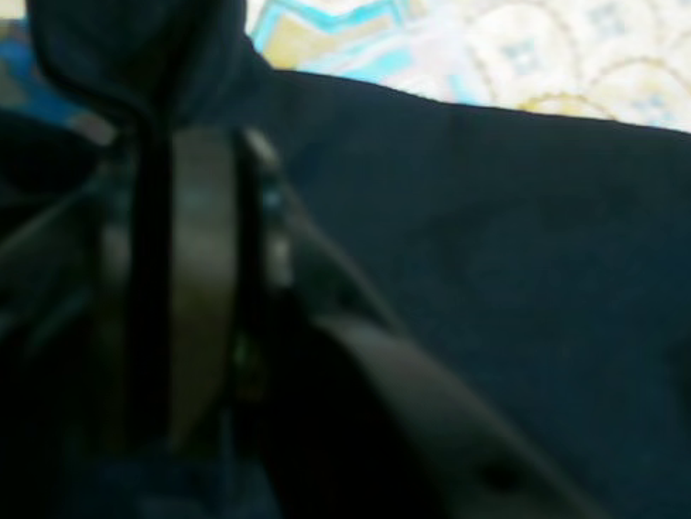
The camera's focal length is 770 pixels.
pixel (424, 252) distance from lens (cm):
19.0
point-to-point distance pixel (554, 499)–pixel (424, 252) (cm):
12.4
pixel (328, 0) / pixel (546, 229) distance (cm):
7.9
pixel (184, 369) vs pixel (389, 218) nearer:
pixel (184, 369)
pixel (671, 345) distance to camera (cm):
21.1
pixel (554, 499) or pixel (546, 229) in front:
pixel (554, 499)
